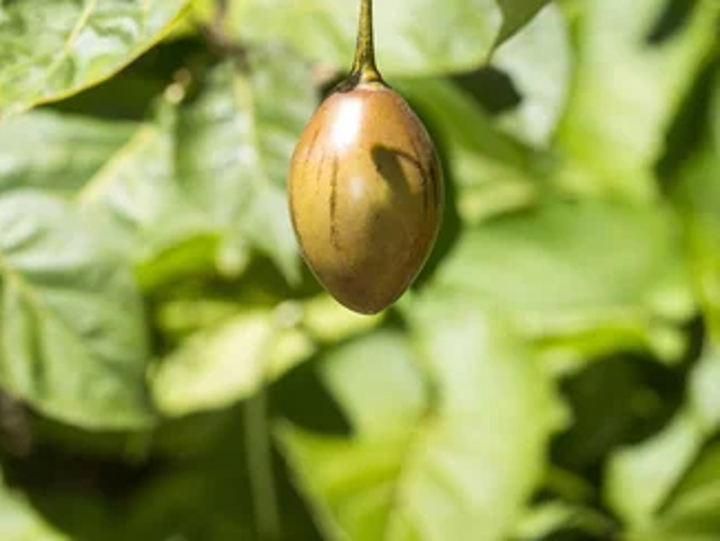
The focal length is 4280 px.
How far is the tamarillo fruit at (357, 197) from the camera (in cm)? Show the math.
Edge pixels: (366, 78), (366, 315)
Real span ≈ 5.8 cm
Span in the image = 315 − 78 = 237 px
Depth = focal length × real span / span in the image = 4280 × 5.8 / 237 = 104.7 cm
